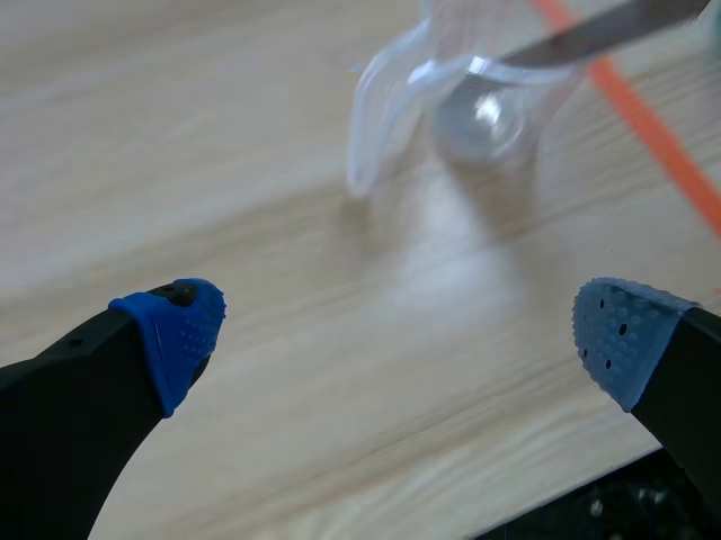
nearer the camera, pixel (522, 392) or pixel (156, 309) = pixel (156, 309)
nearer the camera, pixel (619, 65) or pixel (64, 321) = pixel (64, 321)
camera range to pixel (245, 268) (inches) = 9.8
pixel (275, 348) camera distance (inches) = 9.1
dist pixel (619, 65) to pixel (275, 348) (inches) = 11.2
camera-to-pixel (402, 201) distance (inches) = 10.2
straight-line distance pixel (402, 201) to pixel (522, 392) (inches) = 4.8
